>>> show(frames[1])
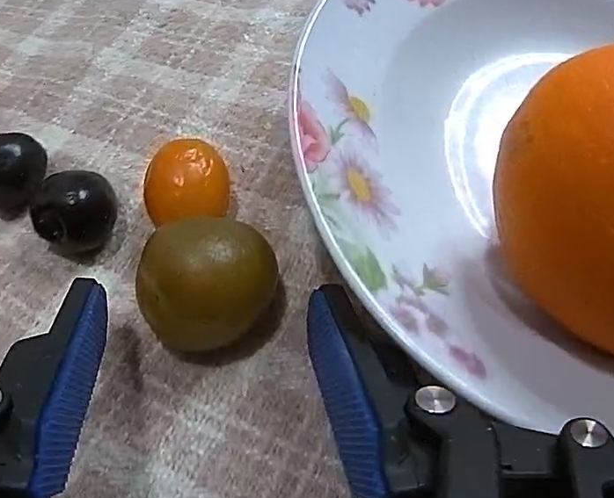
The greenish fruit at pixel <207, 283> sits 0.11 m from the camera.
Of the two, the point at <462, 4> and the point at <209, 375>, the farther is the point at <462, 4>.
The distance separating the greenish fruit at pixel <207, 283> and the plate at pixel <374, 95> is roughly 0.07 m.
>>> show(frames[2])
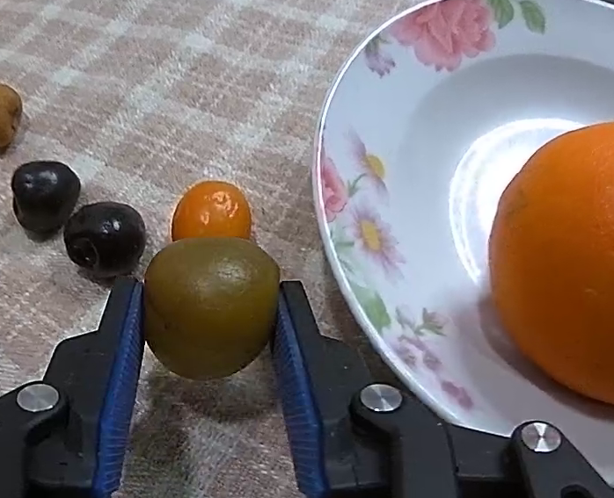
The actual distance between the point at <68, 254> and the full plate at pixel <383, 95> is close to 0.11 m.
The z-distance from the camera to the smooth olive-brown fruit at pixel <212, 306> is 0.11 m.
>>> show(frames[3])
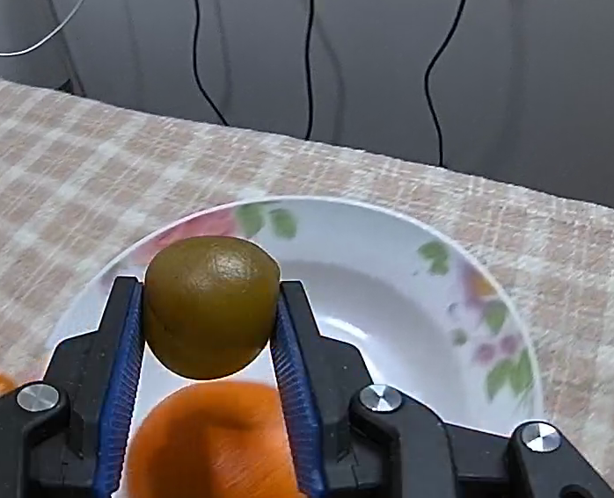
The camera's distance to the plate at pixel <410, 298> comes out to 0.21 m.
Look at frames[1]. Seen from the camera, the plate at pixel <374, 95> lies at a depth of 0.14 m.
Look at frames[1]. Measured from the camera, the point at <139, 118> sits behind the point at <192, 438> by 0.05 m.
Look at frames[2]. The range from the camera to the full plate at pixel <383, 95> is 0.16 m.
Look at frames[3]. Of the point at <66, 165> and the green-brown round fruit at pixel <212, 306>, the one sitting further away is the point at <66, 165>.
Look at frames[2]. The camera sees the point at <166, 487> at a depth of 0.12 m.
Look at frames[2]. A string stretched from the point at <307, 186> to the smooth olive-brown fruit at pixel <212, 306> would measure 0.08 m.
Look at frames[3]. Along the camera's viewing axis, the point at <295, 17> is 0.43 m out.
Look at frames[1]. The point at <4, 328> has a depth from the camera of 0.13 m.
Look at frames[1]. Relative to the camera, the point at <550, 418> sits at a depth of 0.09 m.
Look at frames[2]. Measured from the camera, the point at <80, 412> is 0.08 m away.
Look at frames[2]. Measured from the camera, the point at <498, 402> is 0.11 m away.
